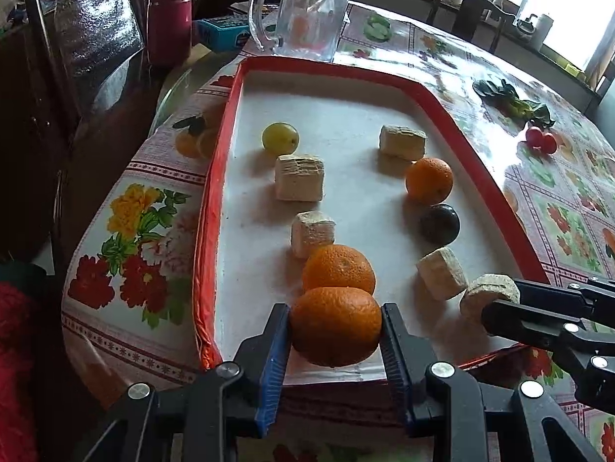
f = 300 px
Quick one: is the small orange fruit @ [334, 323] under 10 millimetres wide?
no

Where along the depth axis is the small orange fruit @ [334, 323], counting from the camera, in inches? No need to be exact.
Estimated at 4 inches.

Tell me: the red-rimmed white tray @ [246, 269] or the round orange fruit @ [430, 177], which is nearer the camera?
The red-rimmed white tray, it seems.

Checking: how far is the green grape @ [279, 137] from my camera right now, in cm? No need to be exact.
21 centimetres or so.

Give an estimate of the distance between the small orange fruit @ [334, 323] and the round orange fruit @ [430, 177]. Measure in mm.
approx 139 millimetres

